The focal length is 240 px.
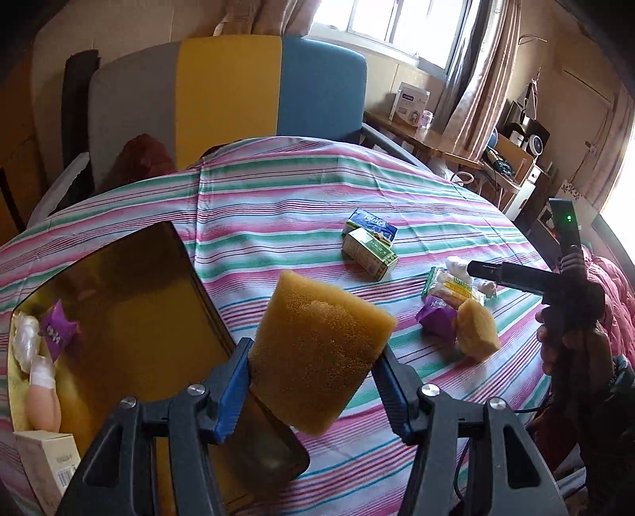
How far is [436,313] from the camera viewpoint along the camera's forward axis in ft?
0.840

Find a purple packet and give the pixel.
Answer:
(56, 328)

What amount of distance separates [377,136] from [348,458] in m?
1.021

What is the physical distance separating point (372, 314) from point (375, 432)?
0.512ft

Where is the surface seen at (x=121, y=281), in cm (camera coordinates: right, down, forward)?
(-23.5, 0.5, 23.3)

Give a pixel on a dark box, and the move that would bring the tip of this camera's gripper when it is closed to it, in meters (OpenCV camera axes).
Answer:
[131, 318], offset (-0.196, 0.010, 0.079)

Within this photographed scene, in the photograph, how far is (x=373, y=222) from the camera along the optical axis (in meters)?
0.353

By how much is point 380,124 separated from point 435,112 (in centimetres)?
67.1

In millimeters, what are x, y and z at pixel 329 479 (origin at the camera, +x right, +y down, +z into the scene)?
(14, 164, 148)

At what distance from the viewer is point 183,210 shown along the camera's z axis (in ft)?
1.085

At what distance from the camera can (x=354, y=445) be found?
6.70 inches

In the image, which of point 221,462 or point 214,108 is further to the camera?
point 214,108

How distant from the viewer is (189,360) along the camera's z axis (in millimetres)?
199

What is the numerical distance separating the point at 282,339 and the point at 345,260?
0.241m

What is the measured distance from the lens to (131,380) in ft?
0.562

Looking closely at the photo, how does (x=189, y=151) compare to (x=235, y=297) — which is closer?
(x=235, y=297)

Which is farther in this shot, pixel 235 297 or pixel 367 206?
pixel 367 206

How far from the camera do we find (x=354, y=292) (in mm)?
292

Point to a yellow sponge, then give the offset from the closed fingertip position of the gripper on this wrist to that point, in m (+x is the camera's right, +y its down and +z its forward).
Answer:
[318,349], offset (0.003, -0.006, -0.038)

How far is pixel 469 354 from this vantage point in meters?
0.233
